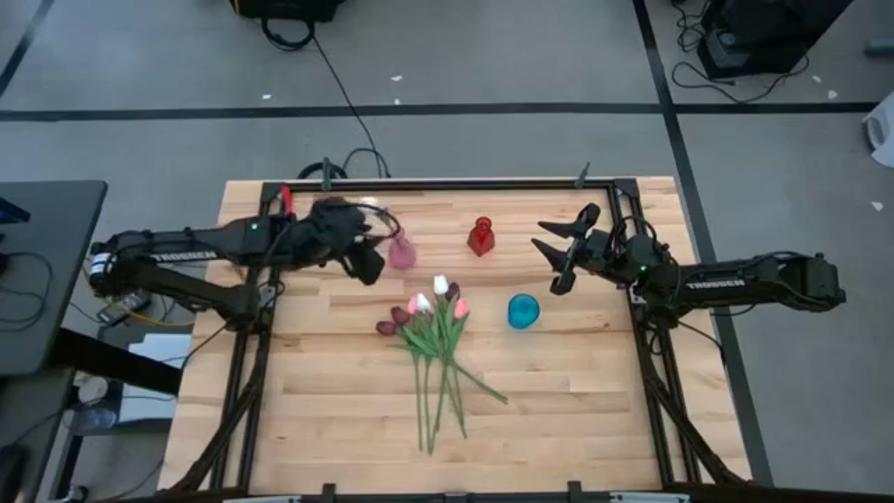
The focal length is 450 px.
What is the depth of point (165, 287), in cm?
77.2
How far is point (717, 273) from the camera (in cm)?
77.9
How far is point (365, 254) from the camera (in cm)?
77.1
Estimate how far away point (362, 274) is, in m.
0.781
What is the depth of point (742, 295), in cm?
80.1
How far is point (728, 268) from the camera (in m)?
0.770
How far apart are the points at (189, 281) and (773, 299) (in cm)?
104.6
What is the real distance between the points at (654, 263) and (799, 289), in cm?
22.8
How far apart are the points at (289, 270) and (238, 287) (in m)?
0.256
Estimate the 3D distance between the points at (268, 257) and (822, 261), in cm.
88.2
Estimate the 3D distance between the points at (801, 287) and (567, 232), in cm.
38.8
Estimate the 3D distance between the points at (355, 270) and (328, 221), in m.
0.140
